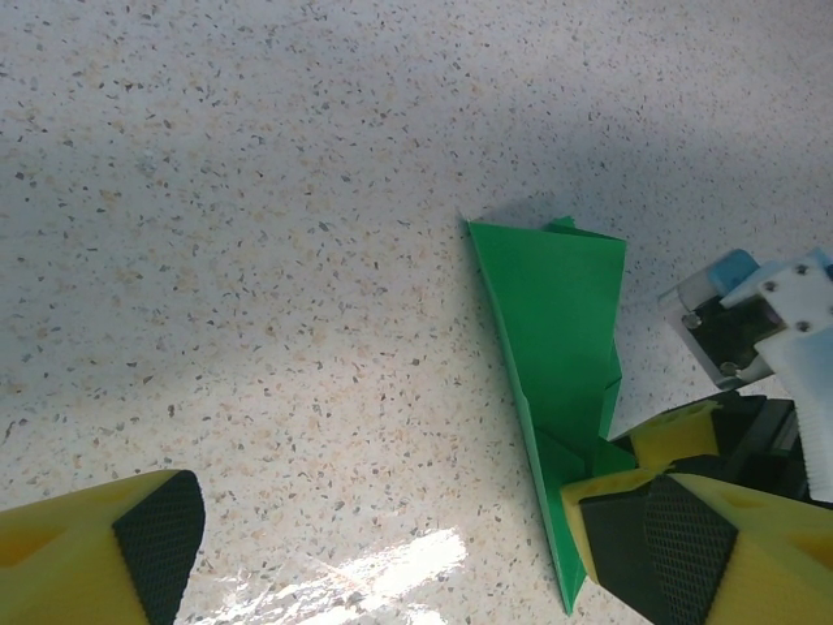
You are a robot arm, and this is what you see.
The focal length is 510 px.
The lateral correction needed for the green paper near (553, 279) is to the right.
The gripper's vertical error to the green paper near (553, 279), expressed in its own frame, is 3.2 centimetres down.
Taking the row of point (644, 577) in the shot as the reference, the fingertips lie above it.
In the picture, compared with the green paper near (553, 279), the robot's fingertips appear lower.
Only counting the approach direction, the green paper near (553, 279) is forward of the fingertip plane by 17.6 centimetres.
